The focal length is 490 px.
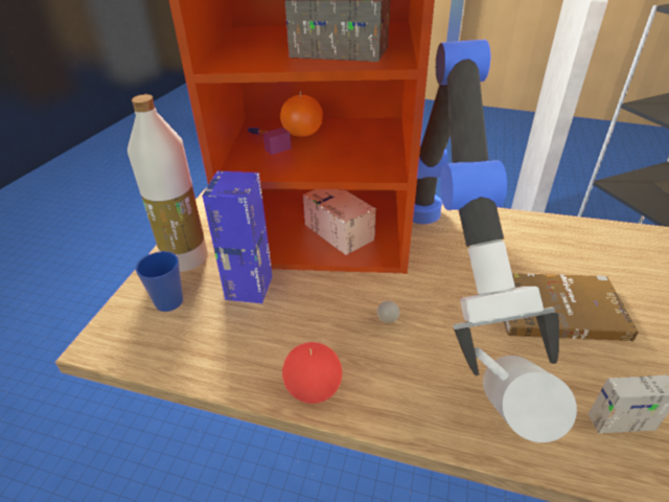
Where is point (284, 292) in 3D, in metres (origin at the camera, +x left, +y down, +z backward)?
(0.086, 0.071, -0.834)

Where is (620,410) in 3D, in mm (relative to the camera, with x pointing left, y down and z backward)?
(-336, 188, -598)

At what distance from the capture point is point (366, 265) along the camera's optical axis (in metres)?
0.868

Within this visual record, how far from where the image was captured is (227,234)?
28.65 inches

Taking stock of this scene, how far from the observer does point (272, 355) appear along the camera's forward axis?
0.728 m

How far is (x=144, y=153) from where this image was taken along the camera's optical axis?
734 mm

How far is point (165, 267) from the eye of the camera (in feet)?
2.648

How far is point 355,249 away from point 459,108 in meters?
0.344

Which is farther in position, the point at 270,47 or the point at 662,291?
the point at 662,291

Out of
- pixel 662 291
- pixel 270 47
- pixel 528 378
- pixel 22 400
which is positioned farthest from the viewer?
pixel 22 400

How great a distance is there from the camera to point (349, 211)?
872mm

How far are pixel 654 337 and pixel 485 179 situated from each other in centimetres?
40.8

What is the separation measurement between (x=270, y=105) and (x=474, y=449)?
68.6 centimetres

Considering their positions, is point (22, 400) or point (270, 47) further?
point (22, 400)

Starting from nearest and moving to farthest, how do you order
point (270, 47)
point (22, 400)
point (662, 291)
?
point (270, 47)
point (662, 291)
point (22, 400)

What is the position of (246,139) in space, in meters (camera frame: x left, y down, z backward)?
(0.163, -0.205, -0.886)

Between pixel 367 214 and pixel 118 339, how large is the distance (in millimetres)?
467

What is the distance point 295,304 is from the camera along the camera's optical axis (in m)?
0.810

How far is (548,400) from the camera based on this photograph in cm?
51.5

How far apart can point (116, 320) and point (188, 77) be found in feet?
1.344

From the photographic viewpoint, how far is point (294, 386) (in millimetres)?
625

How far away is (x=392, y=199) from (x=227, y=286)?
1.361 ft

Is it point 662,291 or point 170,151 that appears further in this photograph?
point 662,291
